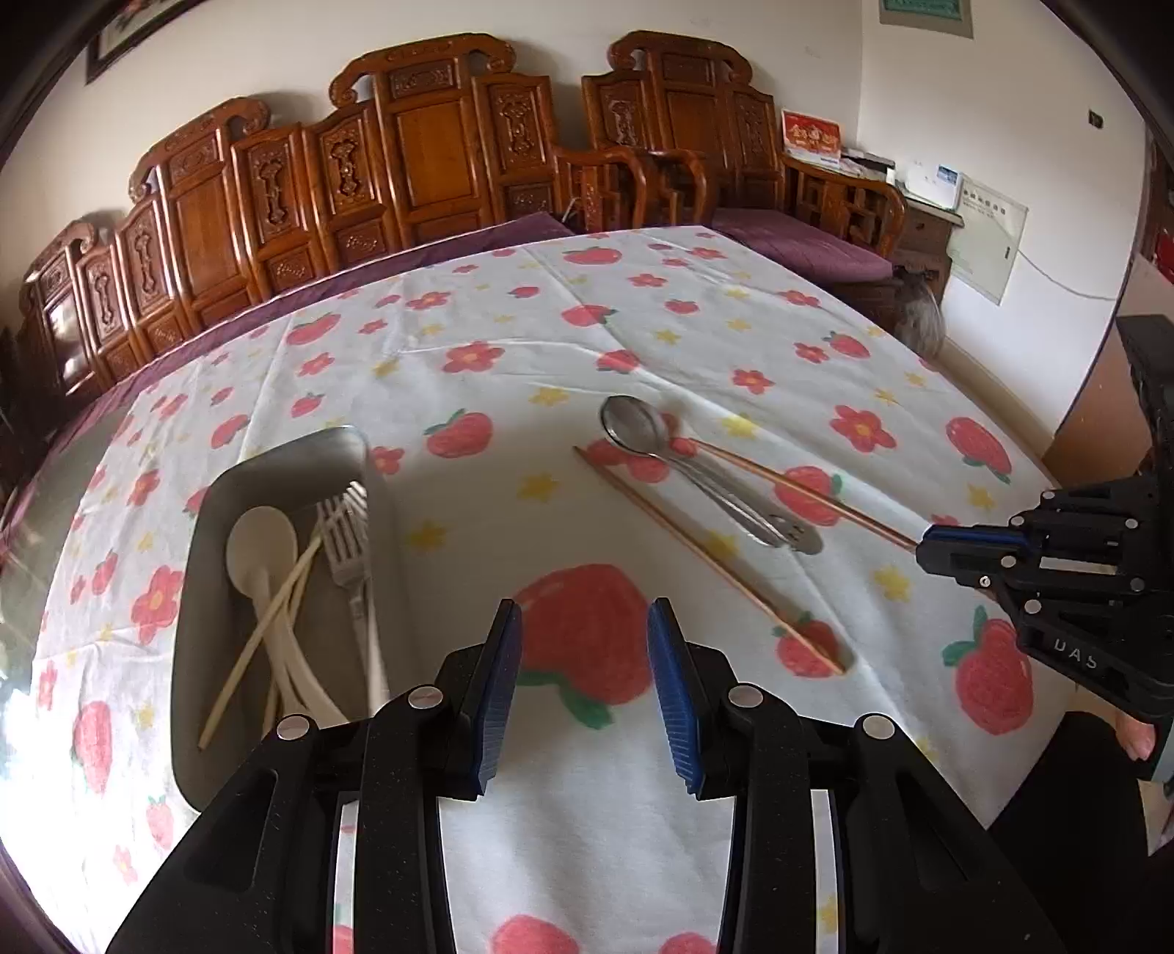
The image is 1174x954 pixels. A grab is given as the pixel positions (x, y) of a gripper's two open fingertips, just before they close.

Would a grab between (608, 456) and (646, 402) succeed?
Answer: Yes

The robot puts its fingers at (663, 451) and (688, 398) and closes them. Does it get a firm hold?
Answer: No

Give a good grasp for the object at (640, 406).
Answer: [[605, 460], [651, 399]]

